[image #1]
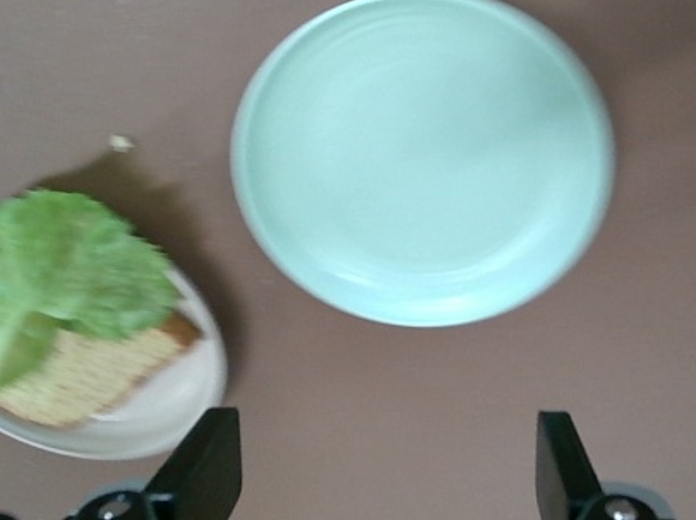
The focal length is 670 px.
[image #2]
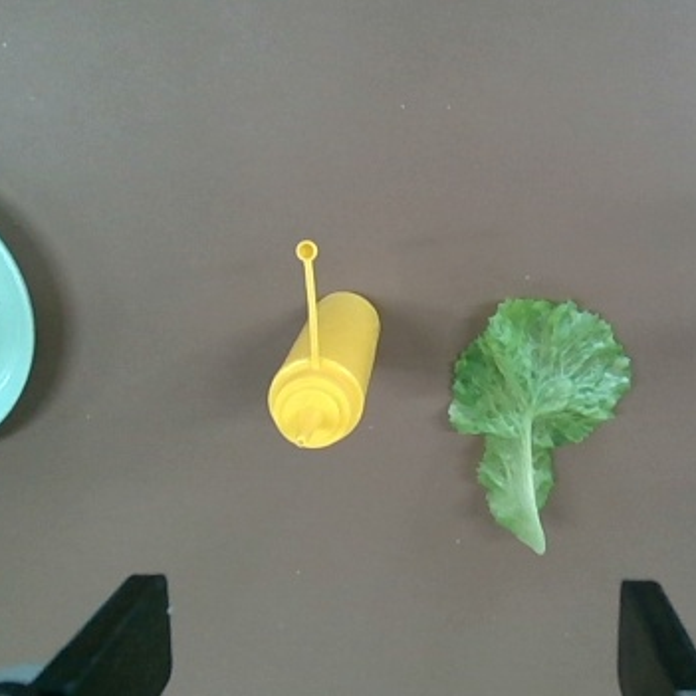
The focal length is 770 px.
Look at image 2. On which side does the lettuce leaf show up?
right
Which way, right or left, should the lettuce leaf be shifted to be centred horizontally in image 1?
right
